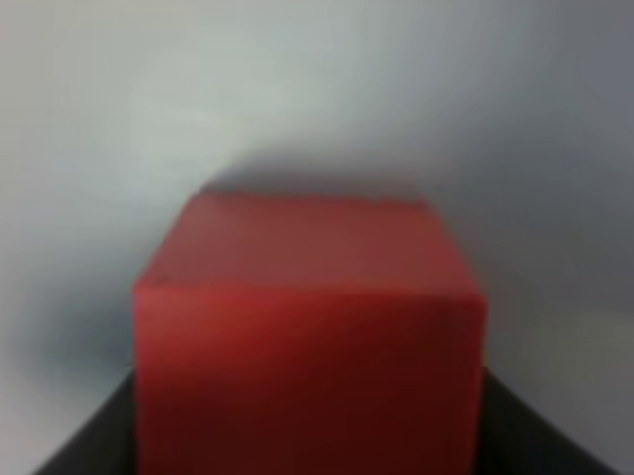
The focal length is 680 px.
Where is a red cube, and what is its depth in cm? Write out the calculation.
Position in the image: (308, 318)
Edge pixels: (134, 333), (482, 333)
Apparent size = 482 - 134 = 348 px
Real size ≈ 4.3 cm
Depth = focal length * real size / apparent size = 680 * 4.3 / 348 = 8.4 cm
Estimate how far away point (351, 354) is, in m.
0.085
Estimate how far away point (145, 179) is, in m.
0.115
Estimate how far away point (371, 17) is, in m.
0.105
